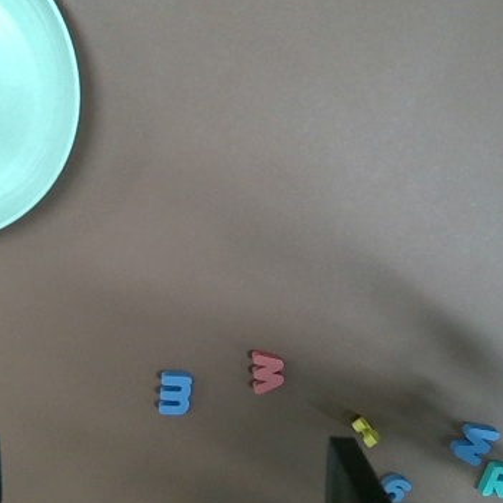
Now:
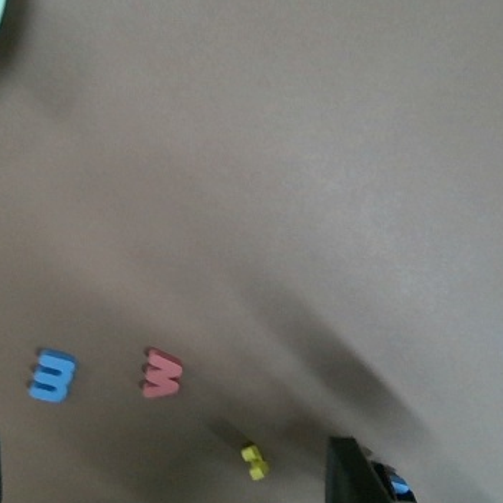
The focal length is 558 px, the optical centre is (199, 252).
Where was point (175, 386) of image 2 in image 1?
[280, 378]
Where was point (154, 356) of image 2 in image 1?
[256, 356]
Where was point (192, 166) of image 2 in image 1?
[254, 189]
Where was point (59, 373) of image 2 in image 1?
[180, 388]
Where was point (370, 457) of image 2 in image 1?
[471, 407]
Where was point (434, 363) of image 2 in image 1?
out of view
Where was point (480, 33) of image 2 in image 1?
[474, 14]
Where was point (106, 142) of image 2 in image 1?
[179, 187]
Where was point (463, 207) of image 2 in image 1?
[498, 164]
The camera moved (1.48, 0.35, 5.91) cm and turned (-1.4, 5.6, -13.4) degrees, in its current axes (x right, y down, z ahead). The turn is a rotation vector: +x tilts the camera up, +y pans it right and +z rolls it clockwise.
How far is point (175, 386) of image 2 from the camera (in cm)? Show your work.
Same point in image 1: (280, 378)
Lens distortion: small
With the camera's turn undone = (280, 378) rotated by (1.4, -5.6, 13.4) degrees = (196, 372)
Shift in x = 196 - 175 = 21 px
Pixels from centre = 196 - 199 = -3 px
Depth = (focal length * move right - pixels from centre * move ahead) / shift = (558 * 1.48 - (-3) * 5.91) / 21 = (825.84 - (-17.73)) / 21 = 843.57 / 21 = 40.2 cm
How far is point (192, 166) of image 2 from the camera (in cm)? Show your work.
Same point in image 1: (254, 189)
Lens distortion: small
With the camera's turn undone = (254, 189) rotated by (1.4, -5.6, 13.4) degrees = (214, 184)
Shift in x = 214 - 192 = 22 px
Pixels from centre = 214 - 199 = 15 px
Depth = (focal length * move right - pixels from centre * move ahead) / shift = (558 * 1.48 - 15 * 5.91) / 22 = (825.84 - 88.65) / 22 = 737.19 / 22 = 33.5 cm
